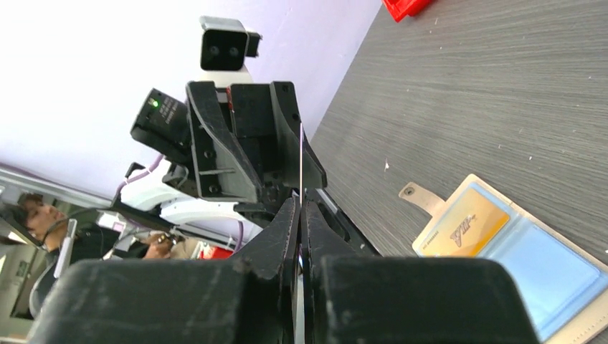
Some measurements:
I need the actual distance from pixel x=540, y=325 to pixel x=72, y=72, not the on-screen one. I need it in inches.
It comes to 32.0 inches.
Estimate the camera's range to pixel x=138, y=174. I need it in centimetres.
Roughly 50.4 centimetres from the viewpoint.
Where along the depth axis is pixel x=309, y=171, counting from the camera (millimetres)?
It's roughly 243 millimetres from the lens.
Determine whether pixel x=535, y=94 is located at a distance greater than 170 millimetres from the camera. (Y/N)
Y.
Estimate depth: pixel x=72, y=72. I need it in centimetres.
Roughly 61.7 centimetres.
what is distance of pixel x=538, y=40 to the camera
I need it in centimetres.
31.2 centimetres.
